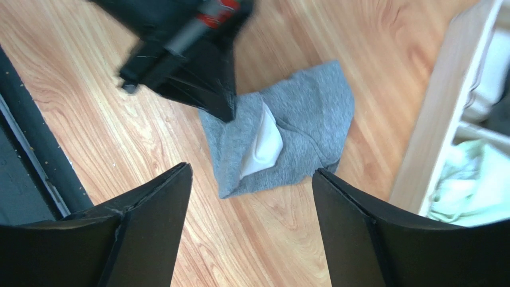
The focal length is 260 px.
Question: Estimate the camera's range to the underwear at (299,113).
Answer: 25.0 centimeters

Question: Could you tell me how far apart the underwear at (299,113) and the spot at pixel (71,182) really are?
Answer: 24.0 centimeters

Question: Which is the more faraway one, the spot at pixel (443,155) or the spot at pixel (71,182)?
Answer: the spot at pixel (71,182)

